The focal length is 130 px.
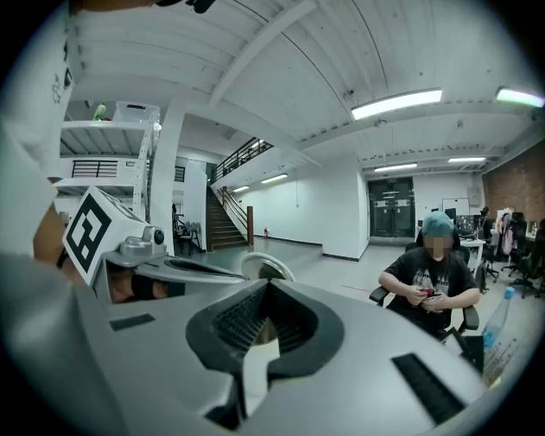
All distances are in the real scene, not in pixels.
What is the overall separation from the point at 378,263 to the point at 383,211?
8.700ft

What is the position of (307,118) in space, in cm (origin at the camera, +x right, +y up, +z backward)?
(62.0, 173.6, -191.3)

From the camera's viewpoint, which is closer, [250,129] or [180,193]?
[250,129]

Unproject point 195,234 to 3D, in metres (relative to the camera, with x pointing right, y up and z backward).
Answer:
(-2.003, -0.431, -3.107)

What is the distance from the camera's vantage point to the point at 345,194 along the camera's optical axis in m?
3.190

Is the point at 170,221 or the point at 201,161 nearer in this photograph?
the point at 170,221

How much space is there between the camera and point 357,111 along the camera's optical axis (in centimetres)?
115.8

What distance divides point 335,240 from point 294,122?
304.5cm

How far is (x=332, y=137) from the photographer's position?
2162mm

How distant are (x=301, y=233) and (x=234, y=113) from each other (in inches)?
142.77

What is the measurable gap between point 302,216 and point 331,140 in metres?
2.411

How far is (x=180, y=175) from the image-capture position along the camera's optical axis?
220.02 inches

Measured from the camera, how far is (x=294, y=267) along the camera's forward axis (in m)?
2.821

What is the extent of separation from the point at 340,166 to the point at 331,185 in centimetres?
59.5

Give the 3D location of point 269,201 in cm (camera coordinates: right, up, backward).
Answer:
(-13.8, 65.0, -511.7)

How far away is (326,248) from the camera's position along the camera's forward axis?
3.572 meters

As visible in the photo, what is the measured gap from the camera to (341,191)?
3254 millimetres

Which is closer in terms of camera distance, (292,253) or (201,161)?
(292,253)

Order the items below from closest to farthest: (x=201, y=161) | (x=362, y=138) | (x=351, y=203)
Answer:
(x=362, y=138) → (x=351, y=203) → (x=201, y=161)

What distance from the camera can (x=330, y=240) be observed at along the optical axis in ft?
11.472

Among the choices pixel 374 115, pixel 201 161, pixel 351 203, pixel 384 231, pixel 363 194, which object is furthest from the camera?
pixel 201 161

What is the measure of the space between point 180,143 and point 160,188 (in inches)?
232.47

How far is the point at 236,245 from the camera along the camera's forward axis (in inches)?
154.61
